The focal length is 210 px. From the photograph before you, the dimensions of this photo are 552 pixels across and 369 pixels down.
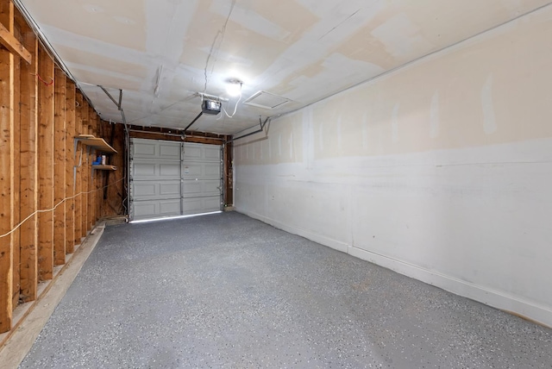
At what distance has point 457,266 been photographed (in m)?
2.16

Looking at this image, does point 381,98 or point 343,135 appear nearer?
point 381,98

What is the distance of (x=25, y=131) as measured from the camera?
1794 millimetres

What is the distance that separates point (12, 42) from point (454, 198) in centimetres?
383

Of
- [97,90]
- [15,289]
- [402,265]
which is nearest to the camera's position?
[15,289]

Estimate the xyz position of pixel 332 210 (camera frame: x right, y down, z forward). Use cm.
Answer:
(95, 44, 357)

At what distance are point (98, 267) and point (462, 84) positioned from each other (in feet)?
15.1

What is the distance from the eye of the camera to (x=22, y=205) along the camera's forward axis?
5.77 ft

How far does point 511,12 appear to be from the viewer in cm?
174

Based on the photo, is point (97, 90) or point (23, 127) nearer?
point (23, 127)

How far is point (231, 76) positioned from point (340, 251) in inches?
118

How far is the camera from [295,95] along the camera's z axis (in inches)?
136

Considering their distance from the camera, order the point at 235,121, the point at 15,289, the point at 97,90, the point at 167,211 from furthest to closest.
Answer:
1. the point at 167,211
2. the point at 235,121
3. the point at 97,90
4. the point at 15,289

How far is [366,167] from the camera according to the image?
9.91ft

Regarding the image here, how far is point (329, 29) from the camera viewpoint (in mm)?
1900

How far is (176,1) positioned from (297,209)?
11.6ft

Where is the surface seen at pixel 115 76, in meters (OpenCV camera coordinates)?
(-2.13, -1.43, 2.81)

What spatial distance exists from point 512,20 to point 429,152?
1222mm

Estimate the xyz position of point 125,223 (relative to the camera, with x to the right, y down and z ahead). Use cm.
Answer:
(-376, 98, 531)

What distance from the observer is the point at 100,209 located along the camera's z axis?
5.20 m

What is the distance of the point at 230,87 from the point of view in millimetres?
3125

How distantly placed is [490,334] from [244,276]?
2.19m
